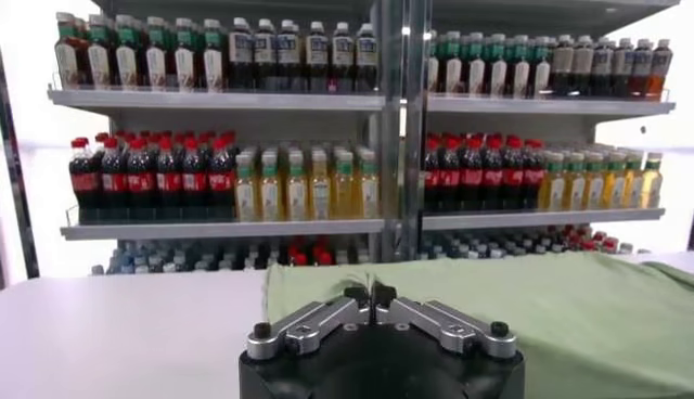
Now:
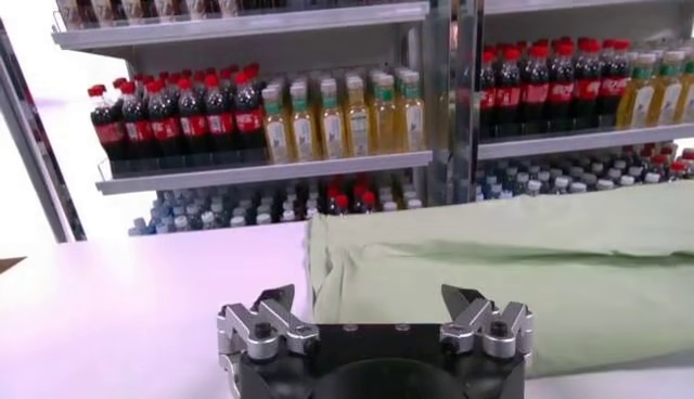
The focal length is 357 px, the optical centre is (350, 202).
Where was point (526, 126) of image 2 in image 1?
[465, 203]
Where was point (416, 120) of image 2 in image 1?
[371, 192]
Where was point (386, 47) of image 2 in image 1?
[349, 129]
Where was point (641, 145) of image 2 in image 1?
[562, 226]
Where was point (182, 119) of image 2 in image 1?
[158, 175]
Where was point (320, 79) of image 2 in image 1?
[289, 150]
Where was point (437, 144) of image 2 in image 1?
[389, 214]
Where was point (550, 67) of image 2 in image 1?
[483, 157]
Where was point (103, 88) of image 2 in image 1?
[86, 141]
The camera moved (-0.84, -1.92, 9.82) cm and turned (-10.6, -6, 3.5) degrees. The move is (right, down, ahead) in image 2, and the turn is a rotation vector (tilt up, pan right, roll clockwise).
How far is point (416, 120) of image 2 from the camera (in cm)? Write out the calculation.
Same point in image 1: (371, 192)
Lens distortion: small
Corrected for the turn = (371, 192) rotated by (10.6, 6, -3.5) degrees = (407, 122)
Shift in x = 407 - 416 = -9 px, too small to triangulate
Depth by eye ≈ 94.0 cm
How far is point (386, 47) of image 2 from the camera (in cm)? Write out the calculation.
Same point in image 1: (349, 129)
Lens distortion: small
Corrected for the turn = (349, 129) rotated by (10.6, 6, -3.5) degrees = (381, 55)
Shift in y = 55 - 47 = 8 px, too small to triangulate
Depth by eye ≈ 117.7 cm
